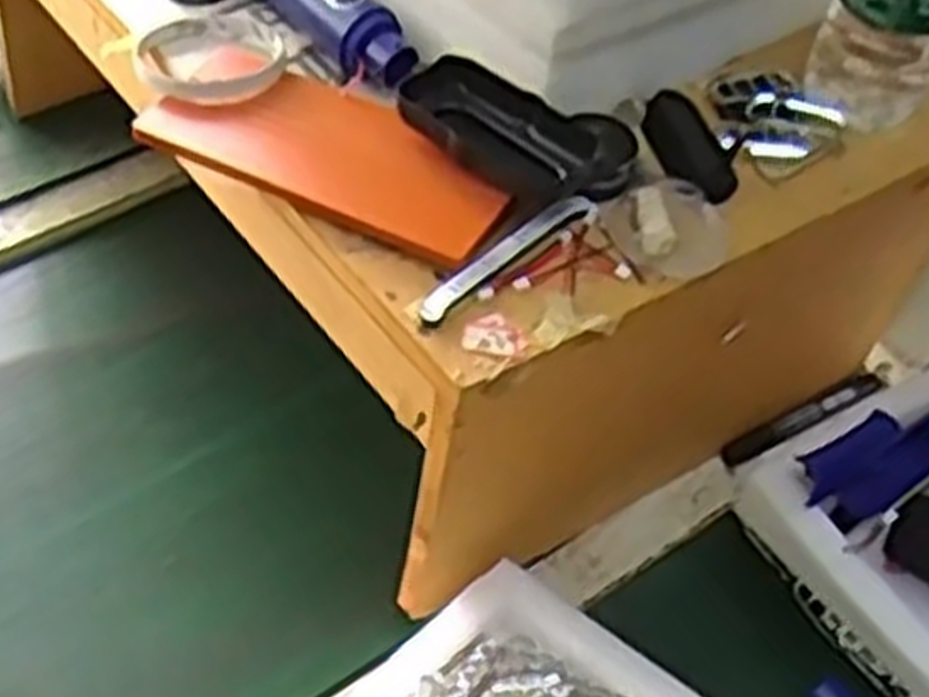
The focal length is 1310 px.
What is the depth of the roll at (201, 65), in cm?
72.5
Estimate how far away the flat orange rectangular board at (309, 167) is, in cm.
68.0
